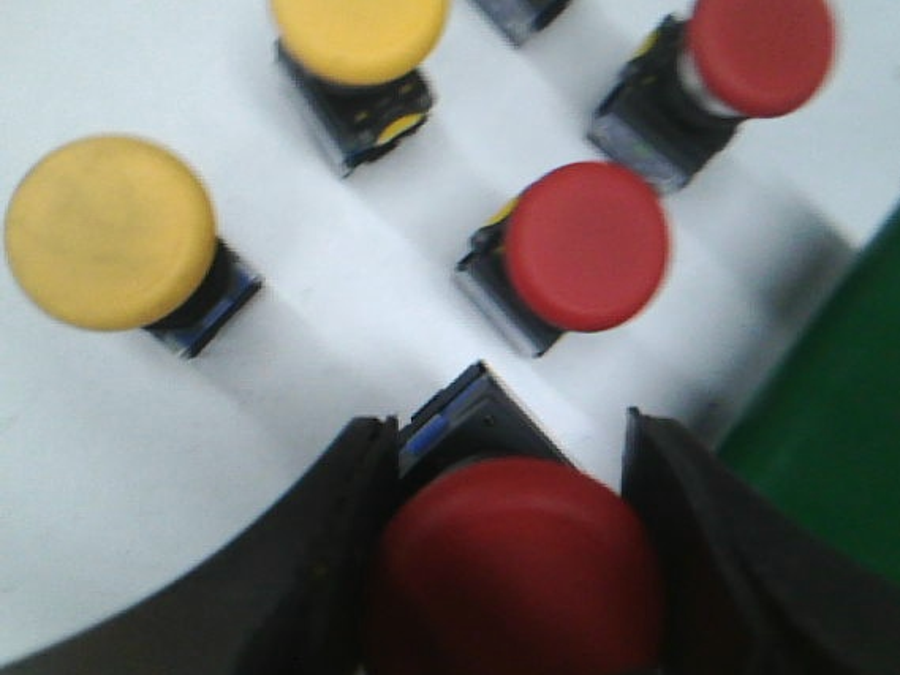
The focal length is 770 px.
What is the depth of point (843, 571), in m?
0.079
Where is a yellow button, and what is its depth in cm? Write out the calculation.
Pixel: (111, 241)
Endpoints: (38, 304), (180, 162)
Size in the image = sqrt((180 - 38)^2 + (304 - 162)^2) = 201 px
True size: about 3.8 cm
Depth = focal length * true size / size in the image = 770 * 3.8 / 201 = 14.6 cm
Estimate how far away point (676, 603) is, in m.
0.099
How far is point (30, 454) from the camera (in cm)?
21.0
